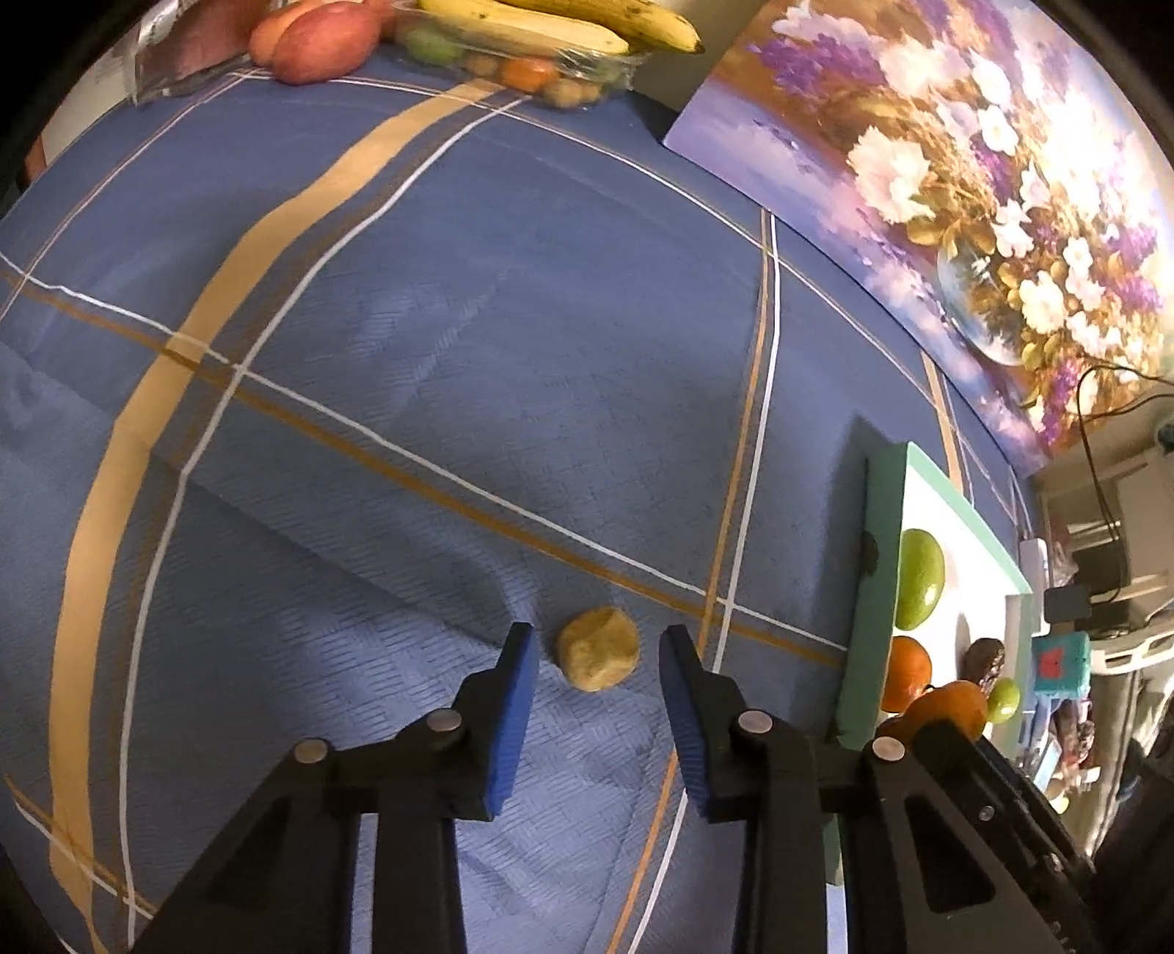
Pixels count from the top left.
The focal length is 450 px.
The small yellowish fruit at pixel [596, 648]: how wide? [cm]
Approximately 2.6 cm.
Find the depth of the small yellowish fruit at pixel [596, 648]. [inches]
It's 5.0 in away.
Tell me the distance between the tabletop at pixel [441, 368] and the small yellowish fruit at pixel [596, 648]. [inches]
approx 4.2 in
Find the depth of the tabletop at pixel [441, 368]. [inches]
Roughly 5.7 in from the viewpoint.
